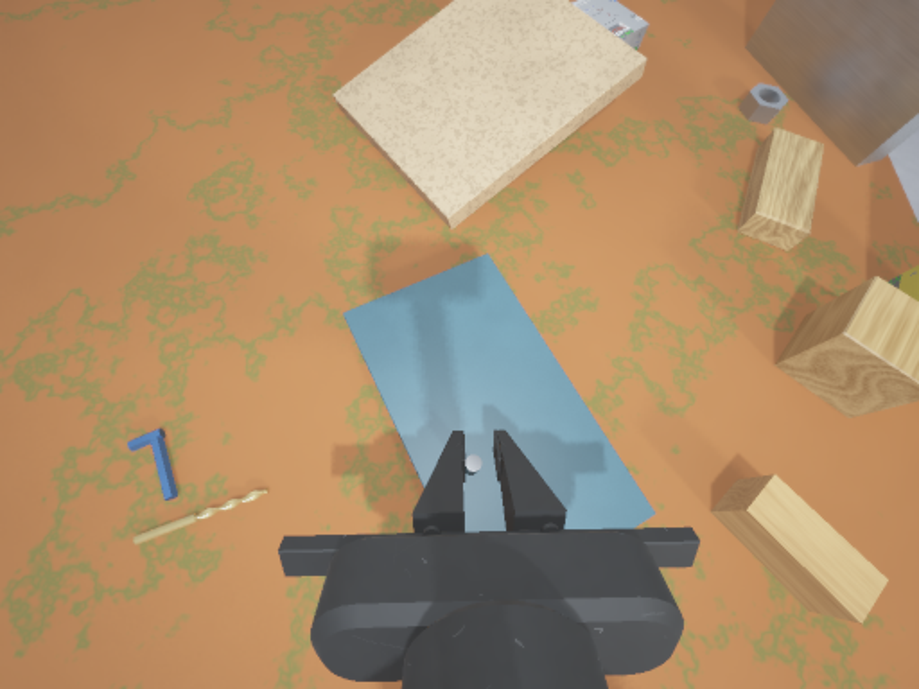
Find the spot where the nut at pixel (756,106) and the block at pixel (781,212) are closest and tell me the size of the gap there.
3 centimeters.
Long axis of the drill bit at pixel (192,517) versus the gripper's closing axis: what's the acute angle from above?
21 degrees.
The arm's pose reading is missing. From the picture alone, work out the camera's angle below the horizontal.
67 degrees.
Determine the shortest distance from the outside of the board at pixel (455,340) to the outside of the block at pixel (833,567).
3 centimeters.
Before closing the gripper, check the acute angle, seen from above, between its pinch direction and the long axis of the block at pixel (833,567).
51 degrees.
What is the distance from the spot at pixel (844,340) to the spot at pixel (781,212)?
10 centimeters.
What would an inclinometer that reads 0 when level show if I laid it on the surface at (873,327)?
0 degrees.
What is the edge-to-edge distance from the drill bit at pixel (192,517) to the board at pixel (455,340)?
7 centimeters.
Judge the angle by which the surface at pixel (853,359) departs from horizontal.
90 degrees.
